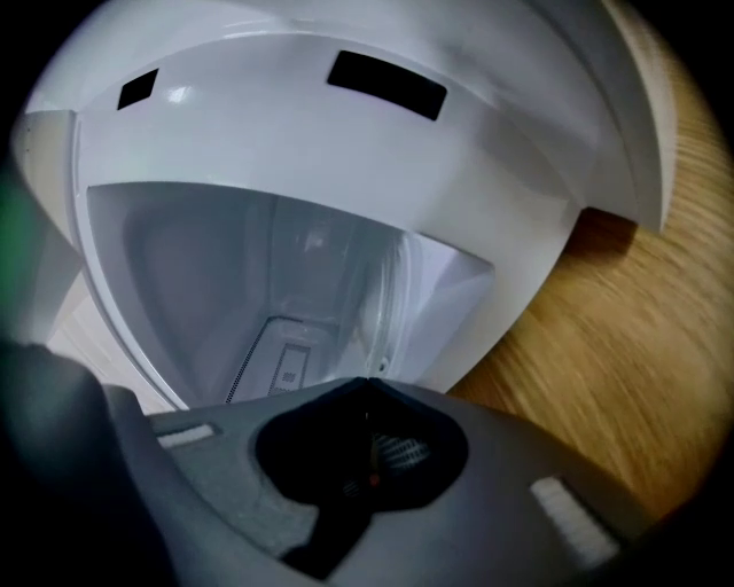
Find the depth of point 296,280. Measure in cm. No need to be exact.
33 cm
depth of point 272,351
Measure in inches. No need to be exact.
12 in
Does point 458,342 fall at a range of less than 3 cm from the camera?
no
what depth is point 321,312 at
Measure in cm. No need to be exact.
38 cm
